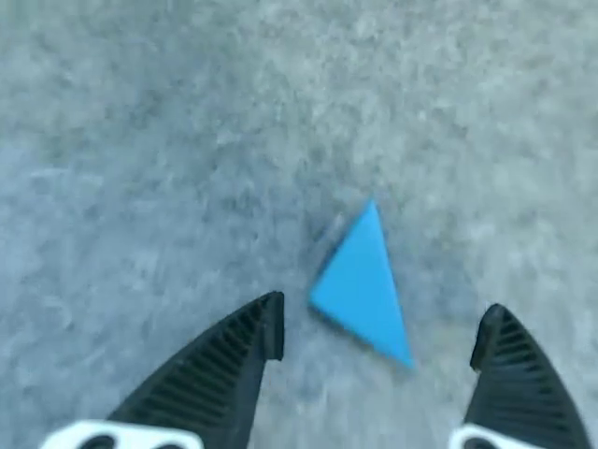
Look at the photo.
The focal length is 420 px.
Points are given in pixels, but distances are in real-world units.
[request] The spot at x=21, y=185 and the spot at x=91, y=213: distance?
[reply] 2.6 cm
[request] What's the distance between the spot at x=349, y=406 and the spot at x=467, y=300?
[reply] 5.1 cm
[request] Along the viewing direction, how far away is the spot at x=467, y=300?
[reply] 13.8 cm
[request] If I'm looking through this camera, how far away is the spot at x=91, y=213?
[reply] 14.4 cm
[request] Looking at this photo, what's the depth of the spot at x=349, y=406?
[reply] 13.6 cm
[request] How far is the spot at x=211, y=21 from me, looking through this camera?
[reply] 14.9 cm
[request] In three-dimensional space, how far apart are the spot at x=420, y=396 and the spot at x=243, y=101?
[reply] 11.3 cm
